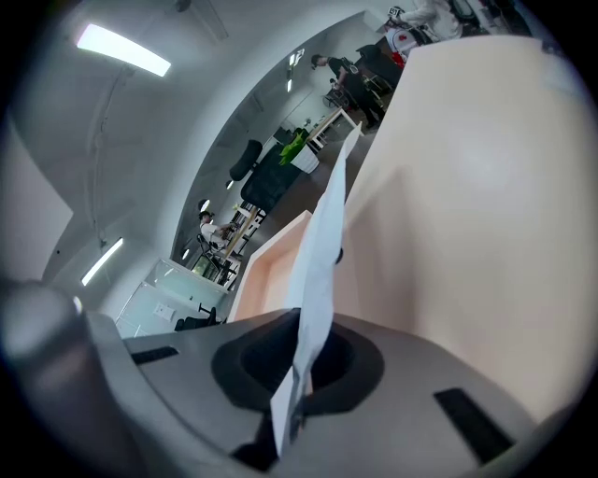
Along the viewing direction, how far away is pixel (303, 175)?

663 mm

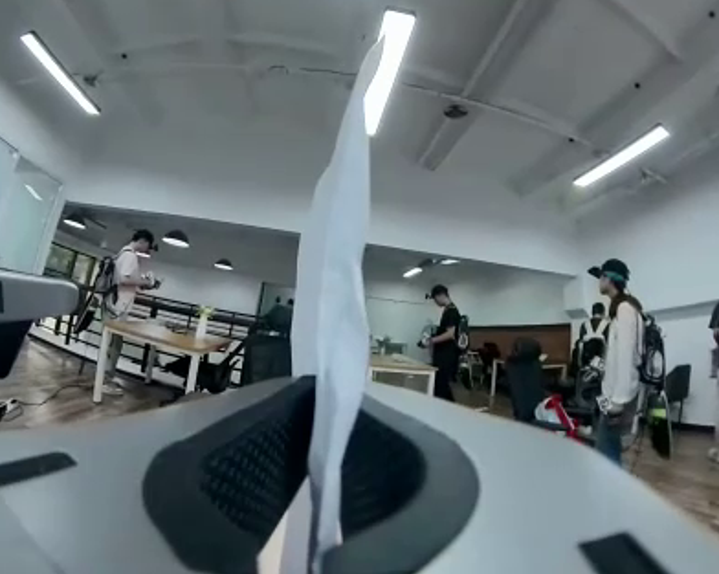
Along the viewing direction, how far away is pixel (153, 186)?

2941 mm

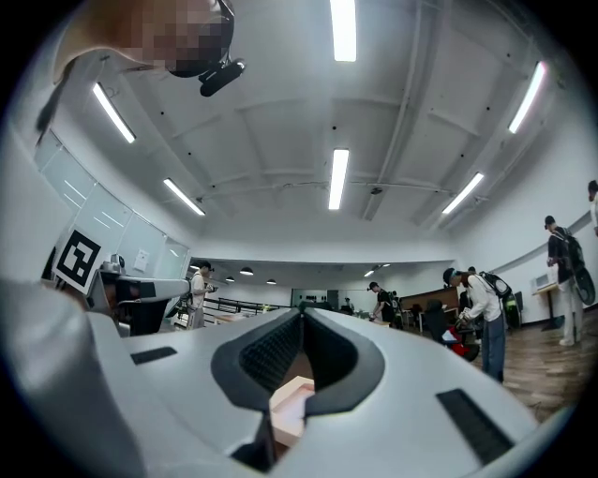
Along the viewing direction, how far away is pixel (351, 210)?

3748 mm

